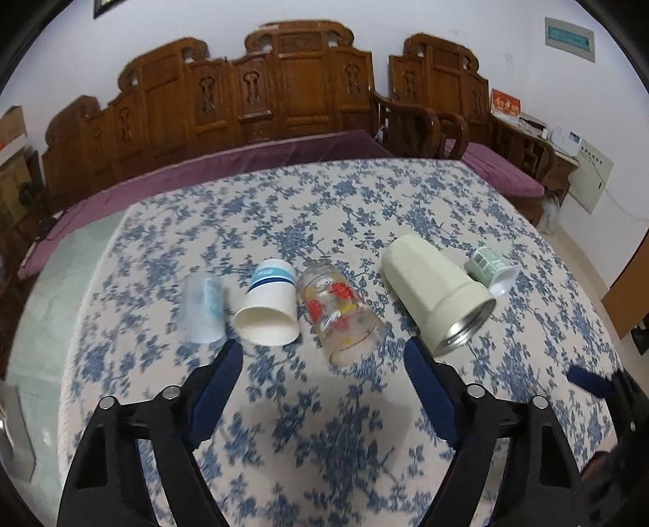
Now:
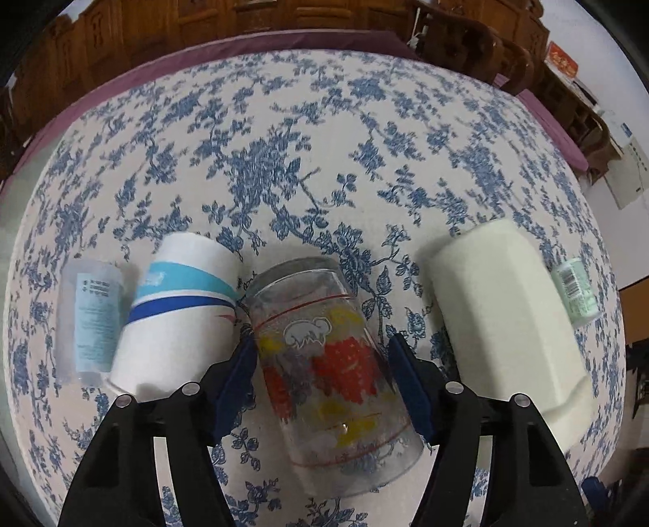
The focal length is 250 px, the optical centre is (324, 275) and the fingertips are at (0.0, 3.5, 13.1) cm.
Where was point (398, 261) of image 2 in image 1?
[369, 273]
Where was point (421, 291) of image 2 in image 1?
[383, 284]
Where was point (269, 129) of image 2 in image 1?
[293, 220]
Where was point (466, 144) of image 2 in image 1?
[408, 210]
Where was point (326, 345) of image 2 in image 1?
[332, 284]
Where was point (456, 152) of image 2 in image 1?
[401, 216]
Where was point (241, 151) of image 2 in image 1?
[280, 232]
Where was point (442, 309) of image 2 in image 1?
[394, 289]
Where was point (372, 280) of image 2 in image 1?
[356, 282]
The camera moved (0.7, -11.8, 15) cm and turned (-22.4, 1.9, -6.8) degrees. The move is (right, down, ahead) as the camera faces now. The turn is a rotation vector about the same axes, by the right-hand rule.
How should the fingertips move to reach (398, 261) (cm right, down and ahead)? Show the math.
Match in image 1: (369, 273)
Lens distortion: small
Corrected for the turn = (369, 273) rotated by (22.4, -1.9, 6.8) degrees = (370, 176)
Parallax in y = 176 − 261 = -85 px
Pixels from centre = 176 − 275 = -99 px
Depth = (focal length × move down − pixels from centre × move ahead) ÷ parallax = (250 × (-11.8) − (-99) × 15) ÷ (-85) = (-2950 − (-1485)) ÷ (-85) = -1465 ÷ (-85) = 17.2 cm
Right of the camera ≈ 5.3 cm
Down from the camera ≈ -1.0 cm
Offset = (right, down, depth) − fingertips = (5.3, -1.0, 17.2) − (0.0, 3.5, 13.1) = (5.3, -4.5, 4.1) cm
Between the fingers? no
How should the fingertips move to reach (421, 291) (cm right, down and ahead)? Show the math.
Match in image 1: (383, 284)
Lens distortion: small
Corrected for the turn = (383, 284) rotated by (22.4, -1.9, 6.8) degrees = (382, 190)
Parallax in y = 190 − 291 = -101 px
Pixels from centre = 190 − 275 = -85 px
Depth = (focal length × move down − pixels from centre × move ahead) ÷ parallax = (250 × (-11.8) − (-85) × 15) ÷ (-101) = (-2950 − (-1275)) ÷ (-101) = -1675 ÷ (-101) = 16.6 cm
Right of the camera ≈ 6.8 cm
Down from the camera ≈ 1.1 cm
Offset = (right, down, depth) − fingertips = (6.8, 1.1, 16.6) − (0.0, 3.5, 13.1) = (6.8, -2.4, 3.5) cm
Between the fingers? no
